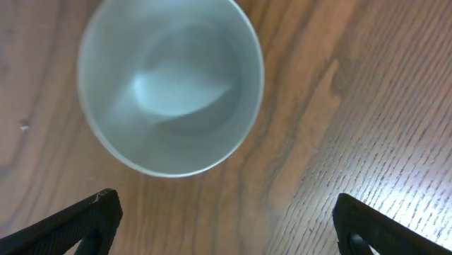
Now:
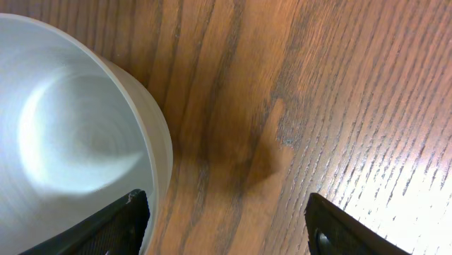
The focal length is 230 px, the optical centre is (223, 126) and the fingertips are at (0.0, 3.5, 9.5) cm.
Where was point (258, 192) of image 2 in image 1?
[309, 128]
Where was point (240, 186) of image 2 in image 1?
[297, 122]
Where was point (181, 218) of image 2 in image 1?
[246, 144]
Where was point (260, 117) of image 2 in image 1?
[320, 72]
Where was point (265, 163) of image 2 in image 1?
[318, 106]
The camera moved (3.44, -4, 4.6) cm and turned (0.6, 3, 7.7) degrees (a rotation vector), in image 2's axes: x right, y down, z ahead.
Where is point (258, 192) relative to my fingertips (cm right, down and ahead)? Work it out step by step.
Same point in image 1: (309, 128)
Lens distortion: small
Without the rotation = (309, 128) rotated by (-0.6, -3, -7.7) degrees = (295, 120)
Parallax in y = 120 - 192 = -72 px
Pixels from centre = 120 - 126 = -6 px
Depth = (focal length * move down - pixels from centre * move ahead) / parallax = (230 * (-4) - (-6) * 4.6) / (-72) = (-920 - (-27.6)) / (-72) = -892.4 / (-72) = 12.4 cm
Right of the camera = (x - centre x) * depth / focal length = (258 - 223) * 12.4 / 230 = 1.9 cm
Down from the camera = (y - centre y) * depth / focal length = (192 - 126) * 12.4 / 230 = 3.6 cm
Offset = (right, down, depth) - fingertips = (1.9, 3.6, 12.4) - (0.0, 3.5, 9.5) = (1.9, 0.1, 2.9) cm
Between the fingers? no
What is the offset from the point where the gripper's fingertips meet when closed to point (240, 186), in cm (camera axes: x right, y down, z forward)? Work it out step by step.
Same point in image 1: (297, 122)
Lens distortion: small
Without the rotation = (297, 122) rotated by (-0.6, -3, -7.7) degrees = (283, 116)
Parallax in y = 116 - 186 = -70 px
Pixels from centre = 116 - 126 = -10 px
Depth = (focal length * move down - pixels from centre * move ahead) / parallax = (230 * (-4) - (-10) * 4.6) / (-70) = (-920 - (-46)) / (-70) = -874 / (-70) = 12.5 cm
Right of the camera = (x - centre x) * depth / focal length = (240 - 223) * 12.5 / 230 = 0.9 cm
Down from the camera = (y - centre y) * depth / focal length = (186 - 126) * 12.5 / 230 = 3.3 cm
Offset = (right, down, depth) - fingertips = (0.9, 3.3, 12.5) - (0.0, 3.5, 9.5) = (0.9, -0.2, 3.0) cm
Between the fingers? no
